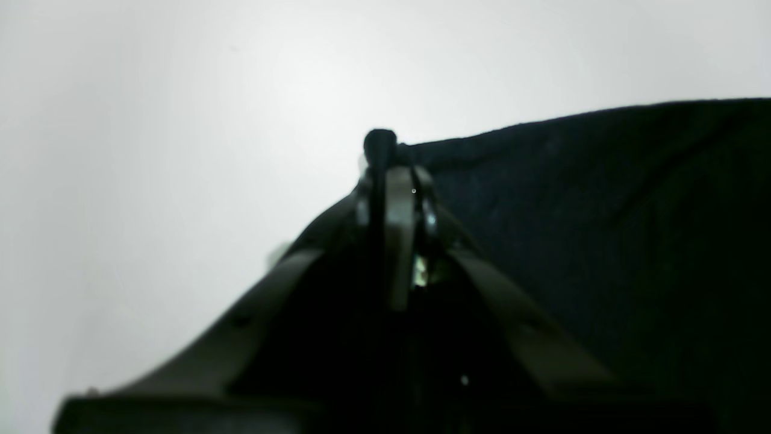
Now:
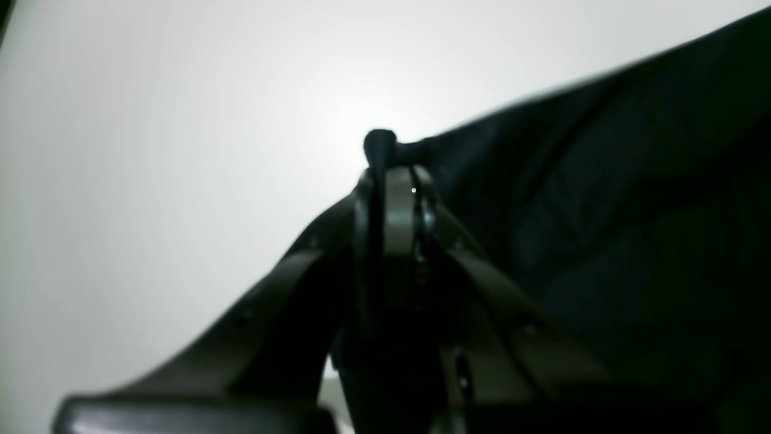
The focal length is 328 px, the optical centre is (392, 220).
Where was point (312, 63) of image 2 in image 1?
out of view
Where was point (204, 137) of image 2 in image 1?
out of view
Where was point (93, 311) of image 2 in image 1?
out of view
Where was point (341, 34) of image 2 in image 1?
out of view
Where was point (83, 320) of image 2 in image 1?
out of view
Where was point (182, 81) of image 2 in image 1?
out of view
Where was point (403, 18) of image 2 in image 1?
out of view
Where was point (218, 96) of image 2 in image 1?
out of view
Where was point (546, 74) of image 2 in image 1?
out of view
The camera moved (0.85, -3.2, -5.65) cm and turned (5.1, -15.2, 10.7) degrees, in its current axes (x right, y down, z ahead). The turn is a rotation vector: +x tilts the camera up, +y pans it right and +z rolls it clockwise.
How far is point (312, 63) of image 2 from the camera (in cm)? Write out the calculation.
In image 1: out of view, so can't triangulate
Depth by eye ≈ 20.9 cm
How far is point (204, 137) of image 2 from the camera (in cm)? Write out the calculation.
In image 1: out of view, so can't triangulate
Depth by eye ≈ 22.6 cm
